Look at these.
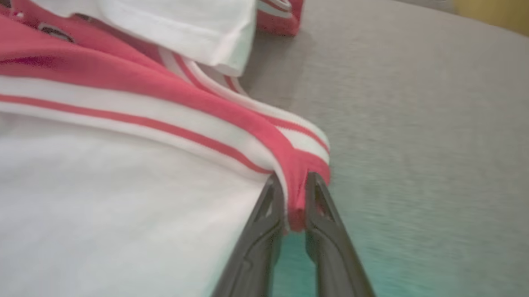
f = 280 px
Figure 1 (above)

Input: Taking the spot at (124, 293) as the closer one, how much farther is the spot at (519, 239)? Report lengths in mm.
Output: 20 mm
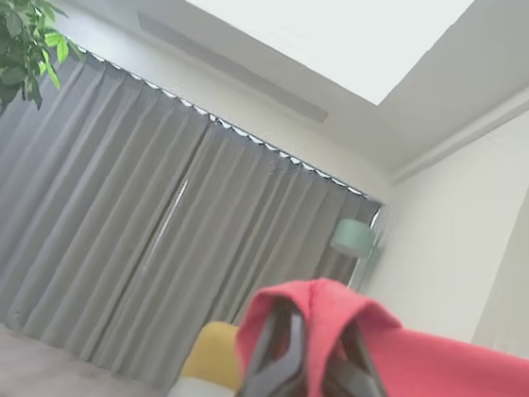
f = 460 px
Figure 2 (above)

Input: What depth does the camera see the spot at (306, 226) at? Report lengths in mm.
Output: 3690 mm
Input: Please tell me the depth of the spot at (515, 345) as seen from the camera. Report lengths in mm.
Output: 1702 mm
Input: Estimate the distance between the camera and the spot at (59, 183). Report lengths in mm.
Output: 3513 mm
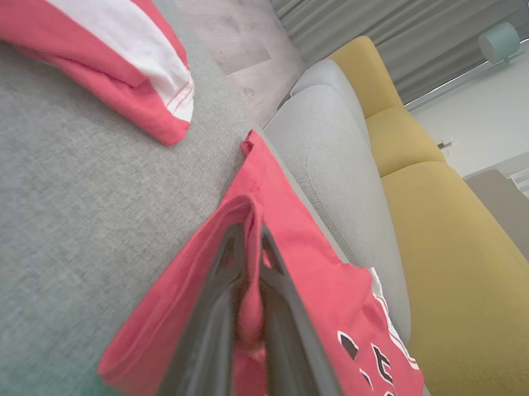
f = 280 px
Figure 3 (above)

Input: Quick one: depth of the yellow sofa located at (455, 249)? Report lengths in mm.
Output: 920 mm
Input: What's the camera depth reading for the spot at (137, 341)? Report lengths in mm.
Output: 90 mm
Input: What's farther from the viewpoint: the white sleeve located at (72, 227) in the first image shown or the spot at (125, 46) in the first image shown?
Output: the spot at (125, 46) in the first image shown
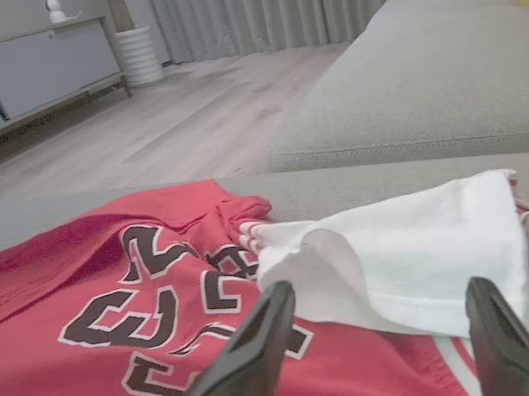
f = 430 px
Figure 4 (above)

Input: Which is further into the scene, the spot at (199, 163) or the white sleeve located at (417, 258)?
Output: the spot at (199, 163)
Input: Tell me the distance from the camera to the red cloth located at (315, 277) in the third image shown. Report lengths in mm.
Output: 234 mm
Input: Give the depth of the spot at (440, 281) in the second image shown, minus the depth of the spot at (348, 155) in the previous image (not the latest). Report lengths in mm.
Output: 1413 mm
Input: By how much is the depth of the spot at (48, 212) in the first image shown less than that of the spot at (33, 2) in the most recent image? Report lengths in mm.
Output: 2844 mm
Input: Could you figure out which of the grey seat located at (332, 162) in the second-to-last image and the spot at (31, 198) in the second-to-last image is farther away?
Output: the grey seat located at (332, 162) in the second-to-last image
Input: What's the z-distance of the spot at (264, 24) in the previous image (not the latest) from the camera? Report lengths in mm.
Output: 2382 mm
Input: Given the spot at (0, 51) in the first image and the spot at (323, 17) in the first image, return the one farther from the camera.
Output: the spot at (323, 17) in the first image
